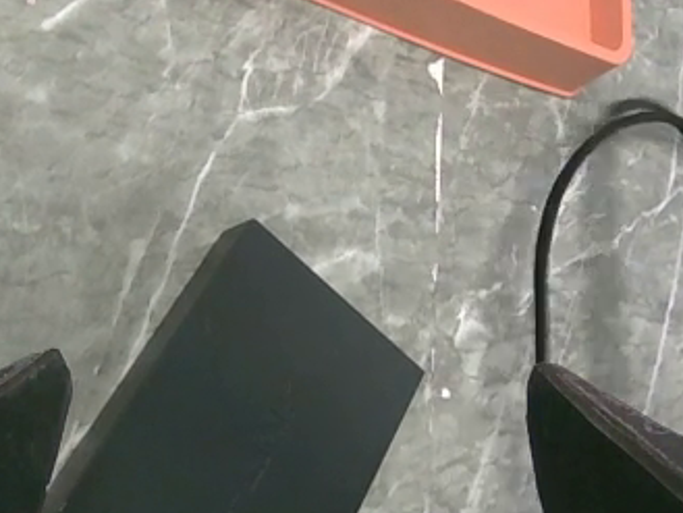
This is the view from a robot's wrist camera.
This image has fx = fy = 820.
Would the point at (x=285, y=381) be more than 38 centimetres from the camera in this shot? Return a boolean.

false

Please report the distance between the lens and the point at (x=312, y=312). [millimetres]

about 311 millimetres

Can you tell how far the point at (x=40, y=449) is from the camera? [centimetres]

about 13.6 centimetres

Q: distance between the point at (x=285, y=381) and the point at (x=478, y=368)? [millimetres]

about 128 millimetres

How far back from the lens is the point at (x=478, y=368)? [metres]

about 0.393 metres

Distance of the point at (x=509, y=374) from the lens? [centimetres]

about 40.4 centimetres

